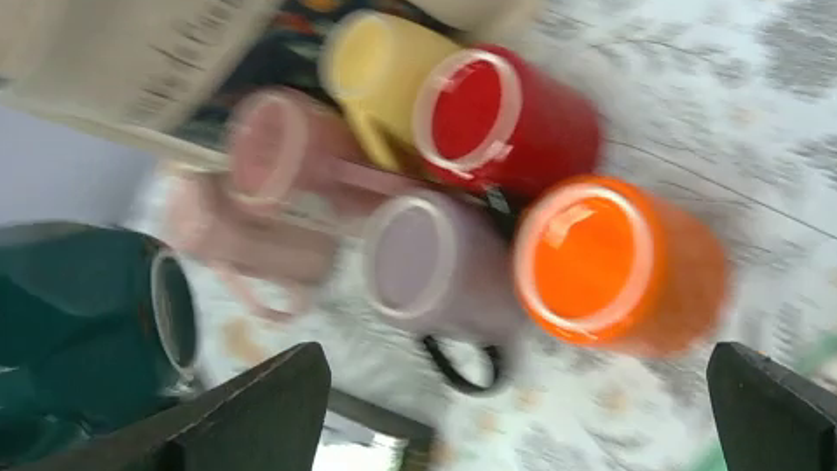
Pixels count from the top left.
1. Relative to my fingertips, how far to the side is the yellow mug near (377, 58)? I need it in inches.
Something like 3.3 inches to the left.
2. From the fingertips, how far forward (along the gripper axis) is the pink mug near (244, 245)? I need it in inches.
Something like 9.7 inches.
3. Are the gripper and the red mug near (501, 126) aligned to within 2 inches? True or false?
false
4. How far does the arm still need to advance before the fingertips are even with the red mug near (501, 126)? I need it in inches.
8.6 inches more.
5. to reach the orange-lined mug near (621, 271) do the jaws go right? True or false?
true
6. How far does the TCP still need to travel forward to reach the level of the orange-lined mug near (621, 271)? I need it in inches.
About 4.8 inches along the axis.
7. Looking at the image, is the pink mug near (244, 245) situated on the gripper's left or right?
Going by the photo, left.
